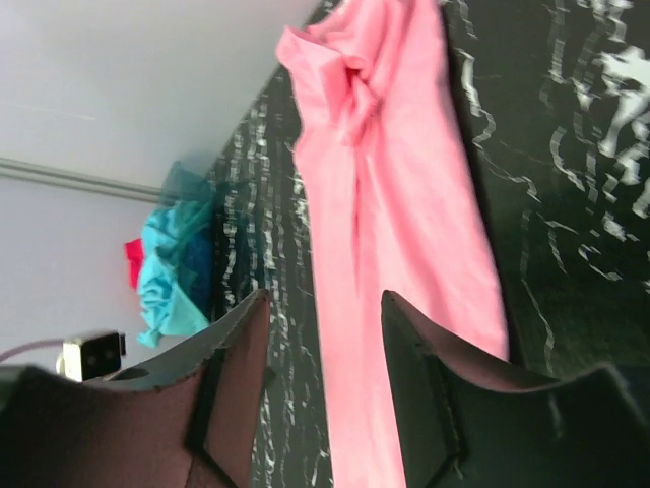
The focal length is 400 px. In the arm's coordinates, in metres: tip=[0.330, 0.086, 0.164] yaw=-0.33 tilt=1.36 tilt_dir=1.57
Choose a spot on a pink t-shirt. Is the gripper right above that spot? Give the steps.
Pink t-shirt: at (395, 202)
Where the gripper would land: (547, 324)
Error right in the image ≈ -0.103 m
Error up in the image ≈ 0.112 m
Image right, in the arm's axes = (cos(yaw), sin(yaw)) = (cos(-0.33), sin(-0.33)) = (0.946, -0.324)
Image up, in the arm's axes = (-sin(yaw), cos(yaw)) = (0.324, 0.946)
Move = error right * image right + error up * image up = -0.103 * (0.946, -0.324) + 0.112 * (0.324, 0.946) = (-0.061, 0.139) m
New position = tip + move = (0.330, 0.086) + (-0.061, 0.139) = (0.269, 0.225) m
Distance to move = sqrt((-0.061)^2 + 0.139^2) = 0.152 m
Lined up (within 0.02 m)? 0.152 >= 0.02, so no
